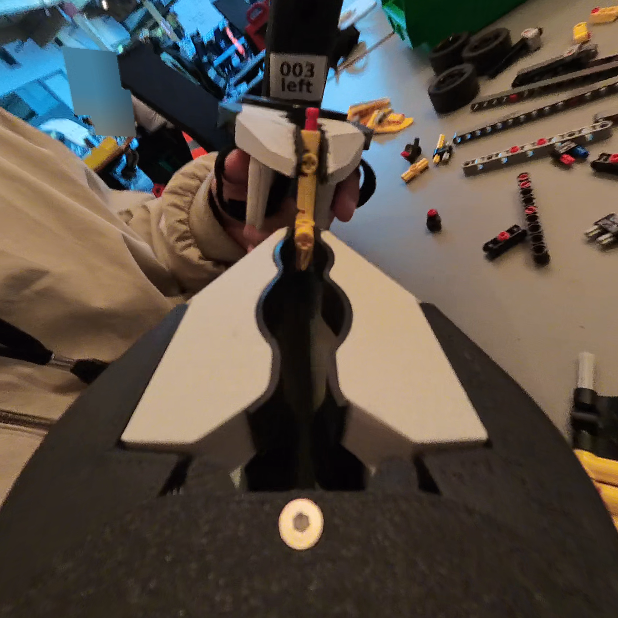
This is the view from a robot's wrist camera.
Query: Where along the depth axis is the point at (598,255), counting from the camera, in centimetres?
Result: Looks like 17.9 centimetres.
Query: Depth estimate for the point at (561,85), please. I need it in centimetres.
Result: Approximately 26.2 centimetres.
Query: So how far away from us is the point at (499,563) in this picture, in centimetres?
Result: 5.0 centimetres or so.
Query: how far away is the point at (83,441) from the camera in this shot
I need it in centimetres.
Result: Looks like 6.7 centimetres.
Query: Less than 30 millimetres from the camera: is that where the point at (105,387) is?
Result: No
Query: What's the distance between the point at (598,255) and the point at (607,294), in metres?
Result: I get 0.024 metres.
